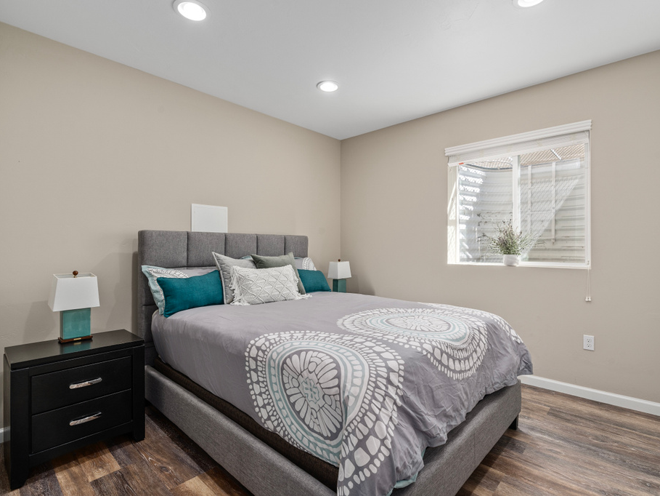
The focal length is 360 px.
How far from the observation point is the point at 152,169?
3006 mm

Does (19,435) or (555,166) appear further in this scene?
(555,166)

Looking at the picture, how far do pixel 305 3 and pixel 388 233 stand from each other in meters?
2.55

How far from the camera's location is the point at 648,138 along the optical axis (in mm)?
2516

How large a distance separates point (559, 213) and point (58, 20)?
12.9 feet

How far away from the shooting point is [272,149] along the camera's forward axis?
3921 millimetres

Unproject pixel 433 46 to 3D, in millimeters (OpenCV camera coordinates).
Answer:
(724, -1406, 2477)

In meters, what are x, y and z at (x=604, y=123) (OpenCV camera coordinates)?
(2.14, -0.97, 2.70)

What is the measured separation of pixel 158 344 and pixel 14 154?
1.53 metres

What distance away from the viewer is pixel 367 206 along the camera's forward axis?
14.4 ft

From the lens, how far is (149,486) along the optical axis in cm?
178

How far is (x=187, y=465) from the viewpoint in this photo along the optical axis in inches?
77.0

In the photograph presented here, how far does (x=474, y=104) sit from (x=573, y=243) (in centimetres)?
158

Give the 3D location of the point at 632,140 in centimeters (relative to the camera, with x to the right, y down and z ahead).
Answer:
(226, -80, 258)

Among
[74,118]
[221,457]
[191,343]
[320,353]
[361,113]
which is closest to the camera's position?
[320,353]

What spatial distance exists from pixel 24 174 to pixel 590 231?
4104mm

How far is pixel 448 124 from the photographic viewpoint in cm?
363

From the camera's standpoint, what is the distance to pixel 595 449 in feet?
6.70

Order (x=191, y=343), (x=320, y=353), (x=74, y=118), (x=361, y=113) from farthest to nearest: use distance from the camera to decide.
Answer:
(x=361, y=113)
(x=74, y=118)
(x=191, y=343)
(x=320, y=353)

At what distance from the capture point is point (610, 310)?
268cm

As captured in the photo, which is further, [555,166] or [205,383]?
[555,166]

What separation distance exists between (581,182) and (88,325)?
12.5ft
